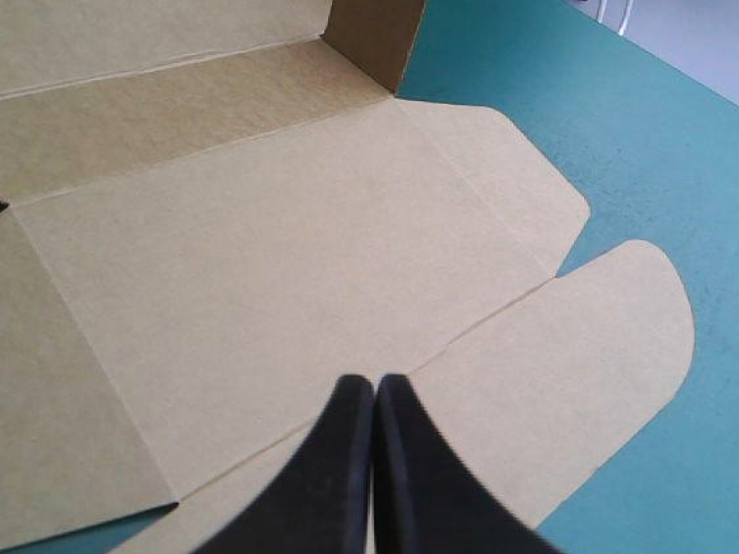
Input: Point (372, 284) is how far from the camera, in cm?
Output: 39.0 centimetres
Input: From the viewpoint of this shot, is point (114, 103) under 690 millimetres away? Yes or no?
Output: yes
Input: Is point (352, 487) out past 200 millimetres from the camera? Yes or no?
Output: no
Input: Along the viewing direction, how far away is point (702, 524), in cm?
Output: 35.9 centimetres
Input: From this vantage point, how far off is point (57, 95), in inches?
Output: 16.0 inches
